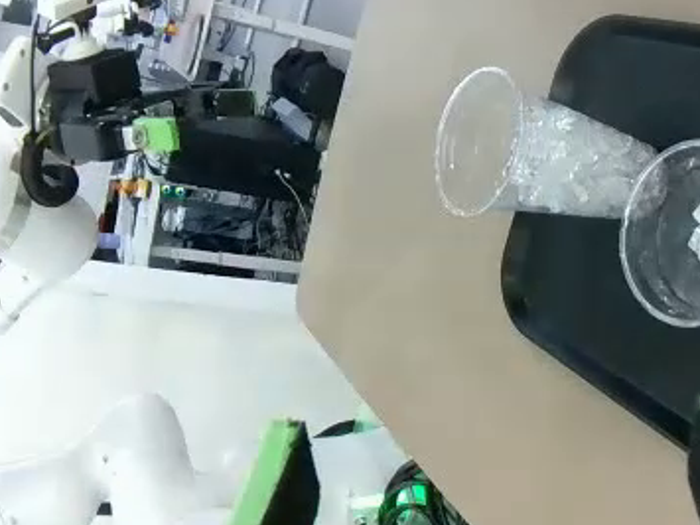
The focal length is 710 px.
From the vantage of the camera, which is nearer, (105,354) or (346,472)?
(346,472)

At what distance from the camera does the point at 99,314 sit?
1.74 m

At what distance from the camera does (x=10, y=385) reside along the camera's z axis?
5.596 ft

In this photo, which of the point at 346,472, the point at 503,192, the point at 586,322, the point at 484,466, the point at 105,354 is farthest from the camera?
the point at 105,354

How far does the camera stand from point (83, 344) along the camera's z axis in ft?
5.73

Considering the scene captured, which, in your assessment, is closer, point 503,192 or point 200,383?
point 503,192

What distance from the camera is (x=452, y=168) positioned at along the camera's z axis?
449 millimetres

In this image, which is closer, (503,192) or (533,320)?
(503,192)

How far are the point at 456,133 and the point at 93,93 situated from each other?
0.30 meters

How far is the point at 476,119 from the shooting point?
17.12 inches

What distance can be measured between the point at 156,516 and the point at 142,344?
1140mm

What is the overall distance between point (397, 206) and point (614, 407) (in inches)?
14.64

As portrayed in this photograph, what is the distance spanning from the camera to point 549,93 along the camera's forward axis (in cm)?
57.7

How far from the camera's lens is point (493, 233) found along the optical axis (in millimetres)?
626

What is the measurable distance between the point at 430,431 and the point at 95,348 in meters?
1.31

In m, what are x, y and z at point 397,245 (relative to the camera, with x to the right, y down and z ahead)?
(0.052, -0.018, 0.779)

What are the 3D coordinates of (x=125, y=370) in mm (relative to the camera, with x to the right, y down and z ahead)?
(-605, 290, 1822)

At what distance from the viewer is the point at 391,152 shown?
0.81 m

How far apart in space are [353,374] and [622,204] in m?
0.47

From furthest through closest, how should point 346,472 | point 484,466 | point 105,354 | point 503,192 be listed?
point 105,354 → point 346,472 → point 484,466 → point 503,192

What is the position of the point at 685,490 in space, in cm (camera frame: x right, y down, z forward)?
(22.0, 15.8, 42.2)

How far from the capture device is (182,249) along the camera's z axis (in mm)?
2924

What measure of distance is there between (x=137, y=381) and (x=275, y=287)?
0.48 m
